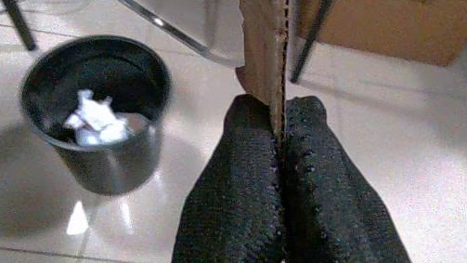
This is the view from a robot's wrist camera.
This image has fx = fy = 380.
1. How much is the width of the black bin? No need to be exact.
229 mm
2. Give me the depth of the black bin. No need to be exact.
777 mm
